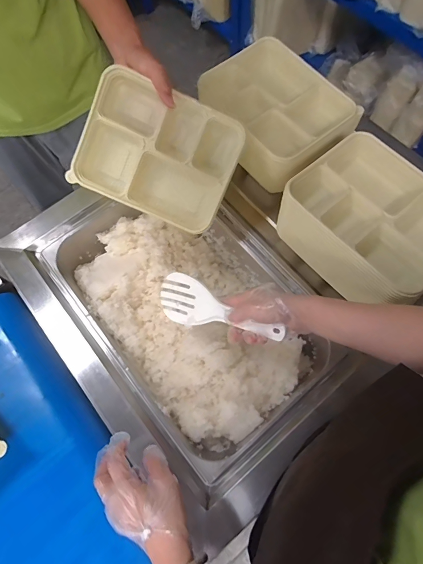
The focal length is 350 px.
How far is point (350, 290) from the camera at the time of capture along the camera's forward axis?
55.7cm

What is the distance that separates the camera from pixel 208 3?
1.630m

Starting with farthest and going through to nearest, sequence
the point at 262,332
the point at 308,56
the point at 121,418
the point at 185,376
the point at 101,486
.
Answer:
1. the point at 308,56
2. the point at 185,376
3. the point at 121,418
4. the point at 262,332
5. the point at 101,486

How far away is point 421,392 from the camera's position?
0.289 meters

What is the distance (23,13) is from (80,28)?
117 millimetres

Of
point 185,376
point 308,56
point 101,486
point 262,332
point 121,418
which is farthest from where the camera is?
point 308,56

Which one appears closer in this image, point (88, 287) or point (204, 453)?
point (204, 453)

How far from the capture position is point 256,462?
55.6cm

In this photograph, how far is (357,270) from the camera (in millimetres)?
507

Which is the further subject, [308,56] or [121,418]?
[308,56]

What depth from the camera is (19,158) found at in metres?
0.837

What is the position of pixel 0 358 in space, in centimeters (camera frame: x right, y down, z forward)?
(-35.3, 12.8, 58.8)

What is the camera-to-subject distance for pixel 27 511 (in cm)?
49.8

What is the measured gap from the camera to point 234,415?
1.902ft

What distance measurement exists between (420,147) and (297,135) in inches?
44.61

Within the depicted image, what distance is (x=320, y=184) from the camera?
58.6cm

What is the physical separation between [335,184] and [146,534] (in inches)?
21.27

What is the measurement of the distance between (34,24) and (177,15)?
61.39 inches

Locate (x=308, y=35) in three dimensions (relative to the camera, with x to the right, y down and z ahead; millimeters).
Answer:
(398, -1010, 1439)

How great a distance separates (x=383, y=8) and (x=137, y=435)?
1.375 meters

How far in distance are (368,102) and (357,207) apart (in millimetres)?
1017

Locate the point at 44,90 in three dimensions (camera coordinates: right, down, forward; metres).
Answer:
(-0.324, -0.373, 0.682)
